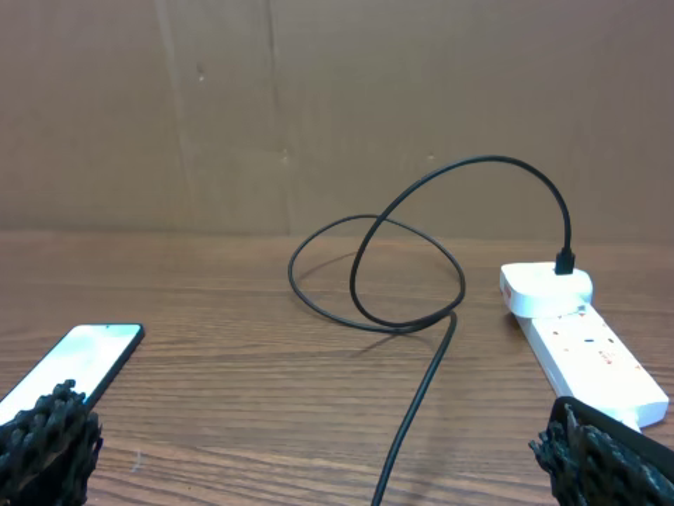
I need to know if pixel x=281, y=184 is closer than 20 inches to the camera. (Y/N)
N
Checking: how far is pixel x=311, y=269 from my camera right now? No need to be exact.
22 inches
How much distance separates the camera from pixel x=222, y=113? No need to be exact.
24 inches
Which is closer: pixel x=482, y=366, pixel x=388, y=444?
Pixel x=388, y=444
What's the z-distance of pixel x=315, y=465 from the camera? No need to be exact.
12 inches
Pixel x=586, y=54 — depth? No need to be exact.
20 inches
